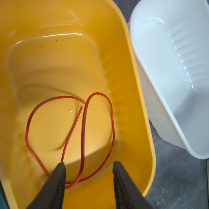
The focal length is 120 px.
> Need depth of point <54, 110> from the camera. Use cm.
From the viewpoint of this photo, point <54, 110> is 16 cm away.
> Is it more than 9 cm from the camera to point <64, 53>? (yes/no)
yes
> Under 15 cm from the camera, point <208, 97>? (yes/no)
no
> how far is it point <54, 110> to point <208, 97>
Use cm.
Point <208, 97> lies at a distance from point <54, 110> of about 31 cm.
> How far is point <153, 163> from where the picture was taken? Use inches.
Relative to the camera, point <153, 163> sits at a depth of 6 in.
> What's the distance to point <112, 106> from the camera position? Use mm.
Relative to the camera, point <112, 106> sits at a depth of 199 mm.
